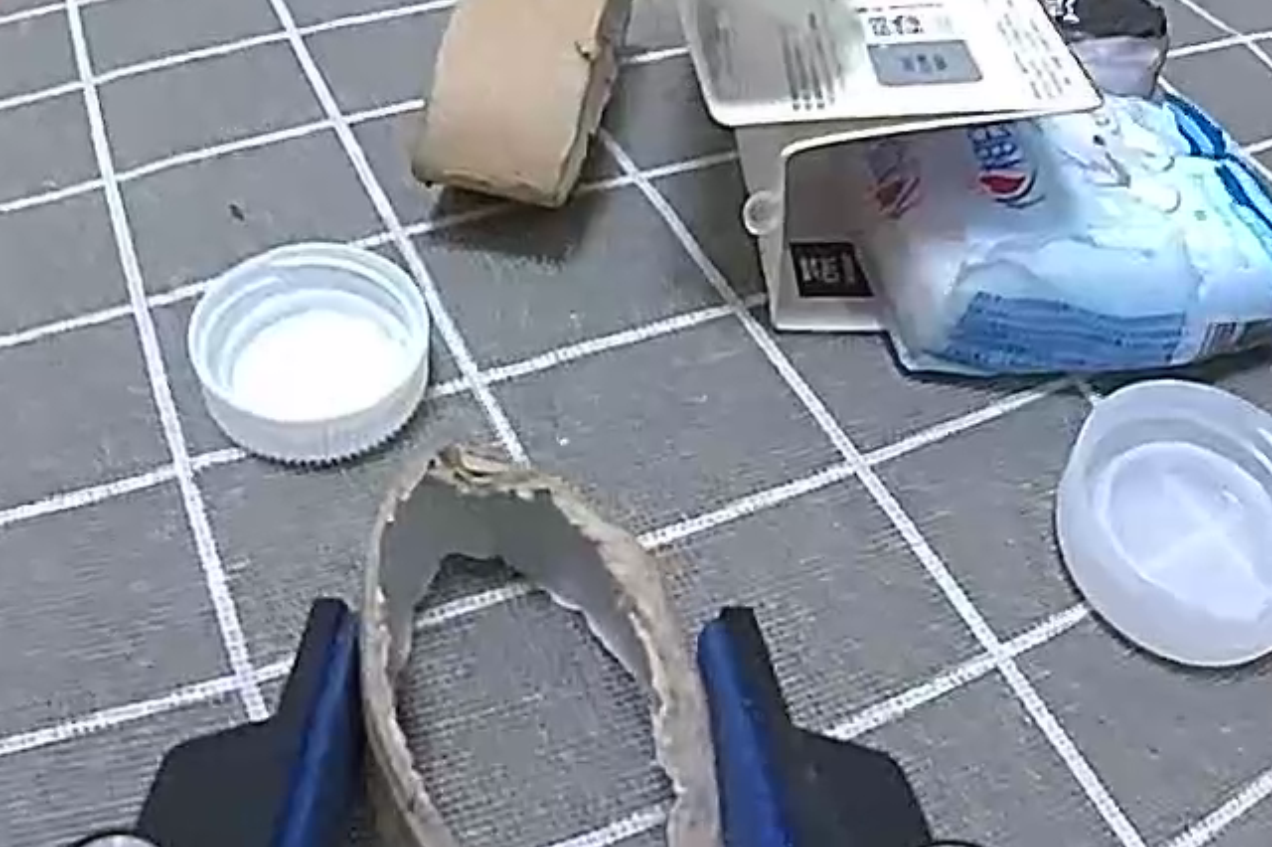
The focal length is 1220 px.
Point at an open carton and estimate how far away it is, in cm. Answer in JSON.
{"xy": [869, 90], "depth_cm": 15.2}
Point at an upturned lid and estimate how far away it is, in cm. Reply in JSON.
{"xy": [313, 352], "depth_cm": 16.0}
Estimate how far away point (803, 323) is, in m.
0.173
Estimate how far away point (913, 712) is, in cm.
12.9
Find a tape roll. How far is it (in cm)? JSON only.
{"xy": [531, 80], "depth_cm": 17.1}
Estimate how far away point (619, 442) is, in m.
0.157
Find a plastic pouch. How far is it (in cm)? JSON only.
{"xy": [1098, 259], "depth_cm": 15.6}
